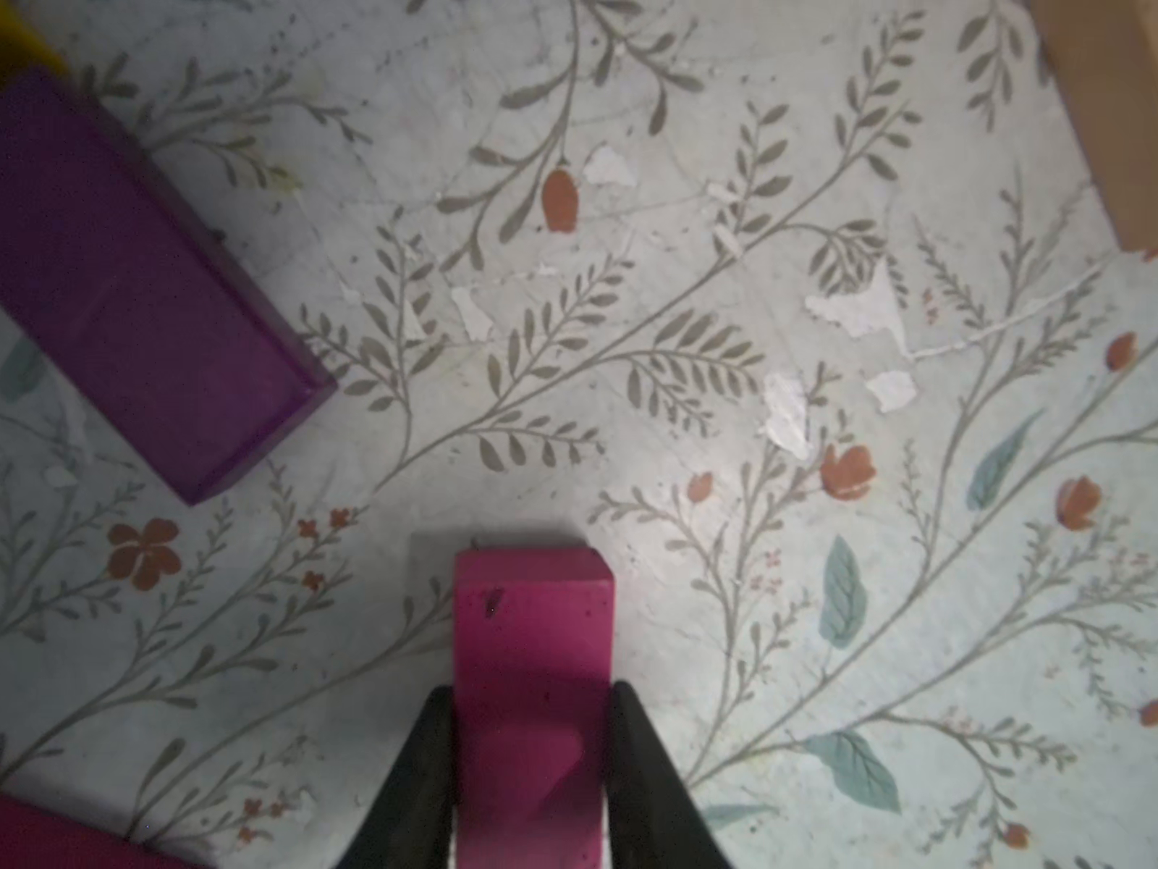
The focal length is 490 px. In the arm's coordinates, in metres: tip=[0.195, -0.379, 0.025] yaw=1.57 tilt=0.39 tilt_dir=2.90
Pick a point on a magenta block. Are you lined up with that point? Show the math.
Magenta block: pixel (533, 625)
Going straight down, the gripper lands at: (526, 708)
Gap right in the image: about 0.001 m
Gap up in the image: about 0.021 m
Image right, in the arm's axes = (cos(yaw), sin(yaw)) = (cos(1.57), sin(1.57)) = (0.001, 1.000)
Image up, in the arm's axes = (-sin(yaw), cos(yaw)) = (-1.000, 0.001)
Move = gap right * image right + gap up * image up = 0.001 * (0.001, 1.000) + 0.021 * (-1.000, 0.001) = (-0.021, 0.001) m
New position = tip + move = (0.195, -0.379) + (-0.021, 0.001) = (0.174, -0.378) m
Distance to move = sqrt((-0.021)^2 + 0.001^2) = 0.021 m
Lined up (within 0.02 m)? 0.021 >= 0.02, so no
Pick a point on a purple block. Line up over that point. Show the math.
Purple block: pixel (110, 287)
Going straight down, the gripper lands at: (526, 708)
Gap right in the image: about -0.065 m
Gap up in the image: about 0.074 m
Image right, in the arm's axes = (cos(yaw), sin(yaw)) = (cos(1.57), sin(1.57)) = (0.001, 1.000)
Image up, in the arm's axes = (-sin(yaw), cos(yaw)) = (-1.000, 0.001)
Move = gap right * image right + gap up * image up = -0.065 * (0.001, 1.000) + 0.074 * (-1.000, 0.001) = (-0.074, -0.065) m
New position = tip + move = (0.195, -0.379) + (-0.074, -0.065) = (0.121, -0.444) m
Distance to move = sqrt((-0.074)^2 + (-0.065)^2) = 0.098 m
Lined up to begin with (within 0.02 m)? 0.098 >= 0.02, so no
